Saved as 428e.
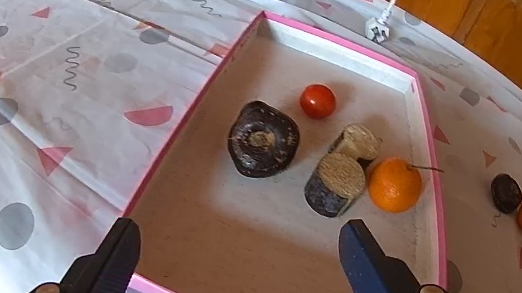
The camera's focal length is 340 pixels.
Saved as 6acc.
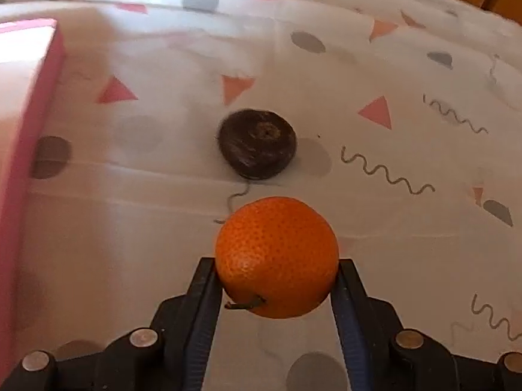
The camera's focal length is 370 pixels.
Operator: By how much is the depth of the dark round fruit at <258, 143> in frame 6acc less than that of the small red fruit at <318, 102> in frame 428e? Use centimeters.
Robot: 7.4 centimeters
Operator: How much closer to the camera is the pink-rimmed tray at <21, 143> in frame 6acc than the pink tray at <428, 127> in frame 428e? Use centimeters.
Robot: 11.6 centimeters
